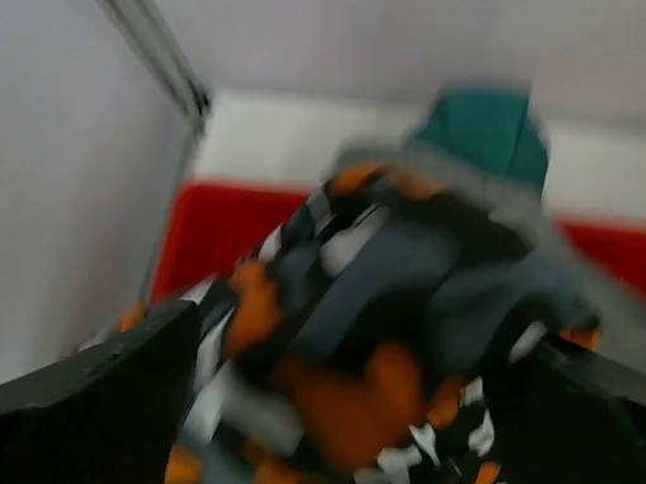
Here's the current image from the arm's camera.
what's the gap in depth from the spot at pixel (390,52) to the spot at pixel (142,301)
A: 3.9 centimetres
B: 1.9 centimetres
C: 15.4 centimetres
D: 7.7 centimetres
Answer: D
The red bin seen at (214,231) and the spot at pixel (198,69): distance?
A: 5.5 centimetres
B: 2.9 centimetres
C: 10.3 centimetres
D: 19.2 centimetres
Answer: D
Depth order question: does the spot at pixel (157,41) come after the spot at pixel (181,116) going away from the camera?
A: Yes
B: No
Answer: B
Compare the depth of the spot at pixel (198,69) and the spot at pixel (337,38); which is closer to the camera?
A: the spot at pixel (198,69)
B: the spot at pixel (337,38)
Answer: B
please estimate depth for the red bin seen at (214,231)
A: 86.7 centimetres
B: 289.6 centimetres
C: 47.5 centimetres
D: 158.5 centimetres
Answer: C
